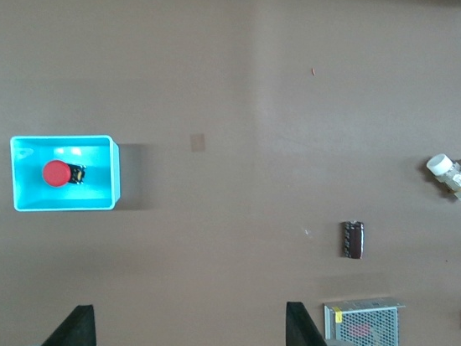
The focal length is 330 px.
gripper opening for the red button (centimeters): 3.9
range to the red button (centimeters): 45.9
